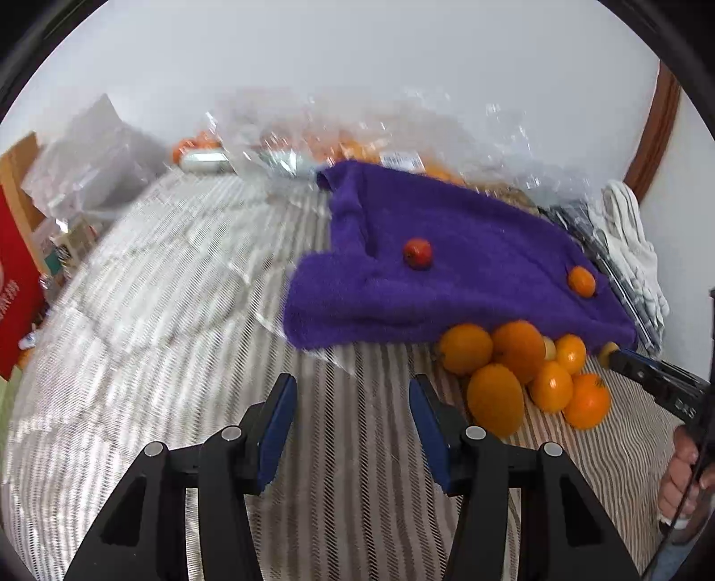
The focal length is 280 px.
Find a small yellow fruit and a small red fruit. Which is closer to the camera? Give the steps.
Small yellow fruit: pixel (465, 347), depth ≈ 14.0 cm
Small red fruit: pixel (418, 250), depth ≈ 19.6 cm
Compare the depths: 14.0 < 19.6
Closer to the camera: small yellow fruit
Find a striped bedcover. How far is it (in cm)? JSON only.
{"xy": [165, 338], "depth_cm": 13.2}
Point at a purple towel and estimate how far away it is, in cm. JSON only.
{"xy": [502, 265], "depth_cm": 24.9}
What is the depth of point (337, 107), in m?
0.334
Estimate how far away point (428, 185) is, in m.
0.285
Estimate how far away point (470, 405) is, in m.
0.127
